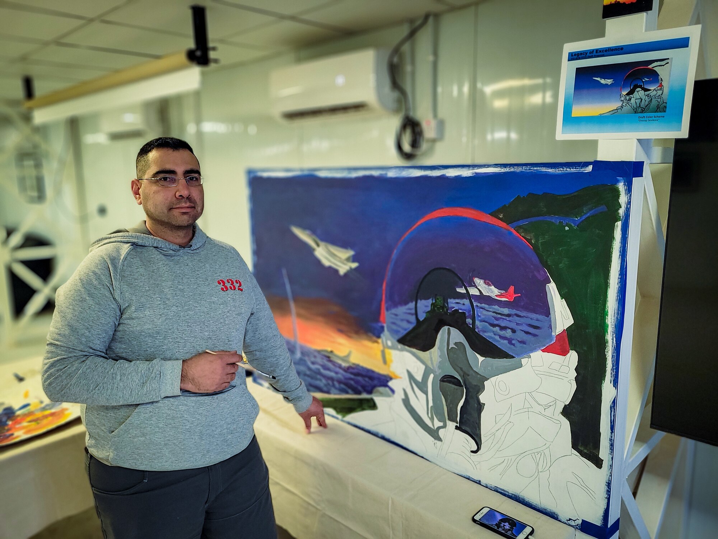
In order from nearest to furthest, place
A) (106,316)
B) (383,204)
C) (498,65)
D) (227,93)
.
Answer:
(106,316) → (383,204) → (498,65) → (227,93)

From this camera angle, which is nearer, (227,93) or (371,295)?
(371,295)

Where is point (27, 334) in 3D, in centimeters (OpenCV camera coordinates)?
(-326, 64, 502)

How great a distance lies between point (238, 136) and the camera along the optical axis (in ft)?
12.6

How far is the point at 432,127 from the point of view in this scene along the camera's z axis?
261 cm

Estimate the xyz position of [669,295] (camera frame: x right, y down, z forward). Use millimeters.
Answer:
(784, 66, 1284)

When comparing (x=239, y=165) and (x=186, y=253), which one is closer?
(x=186, y=253)

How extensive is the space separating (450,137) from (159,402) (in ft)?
6.39

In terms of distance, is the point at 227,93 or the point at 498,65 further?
the point at 227,93

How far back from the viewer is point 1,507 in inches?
69.2

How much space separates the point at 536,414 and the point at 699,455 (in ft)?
3.45

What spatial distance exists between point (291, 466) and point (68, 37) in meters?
2.59

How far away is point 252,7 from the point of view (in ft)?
7.57

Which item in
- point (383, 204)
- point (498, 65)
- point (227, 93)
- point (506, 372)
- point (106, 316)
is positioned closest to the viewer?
point (106, 316)

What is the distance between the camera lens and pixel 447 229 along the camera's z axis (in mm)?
1560

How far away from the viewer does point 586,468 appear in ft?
4.34

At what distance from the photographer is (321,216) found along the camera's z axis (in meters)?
1.96

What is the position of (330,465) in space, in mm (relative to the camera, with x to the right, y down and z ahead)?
(-94, 653, 1701)

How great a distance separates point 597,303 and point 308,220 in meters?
1.13

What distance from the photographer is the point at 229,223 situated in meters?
4.05

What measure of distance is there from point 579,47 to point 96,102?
10.0 ft

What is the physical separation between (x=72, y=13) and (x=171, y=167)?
166 cm

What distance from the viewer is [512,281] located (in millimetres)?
1417
